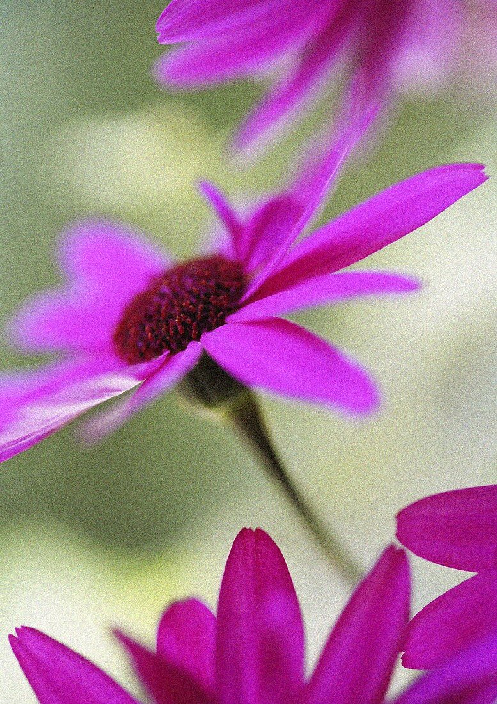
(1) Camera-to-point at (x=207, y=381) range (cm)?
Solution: 9.2 cm
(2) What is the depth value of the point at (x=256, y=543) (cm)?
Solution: 7.4 cm
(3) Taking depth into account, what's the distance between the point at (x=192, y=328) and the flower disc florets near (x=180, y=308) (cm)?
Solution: 0.2 cm
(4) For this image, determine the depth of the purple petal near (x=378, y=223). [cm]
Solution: 7.8 cm
